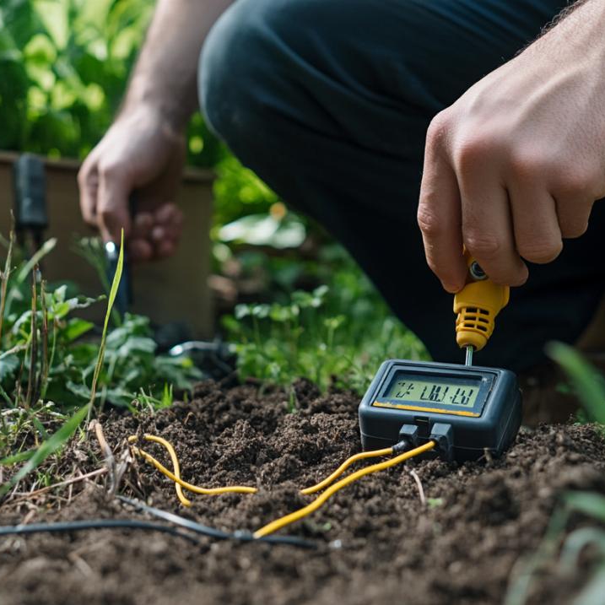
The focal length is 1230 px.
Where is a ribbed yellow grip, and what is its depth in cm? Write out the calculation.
Pixel: (478, 310)
Edges: (466, 347), (486, 280)
Apparent size = √((486 - 466)² + (347 - 280)²) = 70 px
Actual size ≈ 4.3 cm
Distance = focal length × actual size / apparent size = 1230 × 4.3 / 70 = 75.6 cm
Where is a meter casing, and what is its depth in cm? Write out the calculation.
Pixel: (439, 420)
Edges: (359, 412), (521, 414)
Apparent size = √((521 - 359)² + (414 - 412)²) = 162 px
Actual size ≈ 9.2 cm
Distance = focal length × actual size / apparent size = 1230 × 9.2 / 162 = 69.9 cm
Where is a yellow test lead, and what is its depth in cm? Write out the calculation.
Pixel: (341, 486)
Edges: (254, 536), (431, 441)
Apparent size = √((431 - 254)² + (536 - 441)²) = 201 px
Actual size ≈ 9.9 cm
Distance = focal length × actual size / apparent size = 1230 × 9.9 / 201 = 60.6 cm
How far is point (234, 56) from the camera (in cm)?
101.9
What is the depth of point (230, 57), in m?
1.02
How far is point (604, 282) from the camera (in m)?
1.06
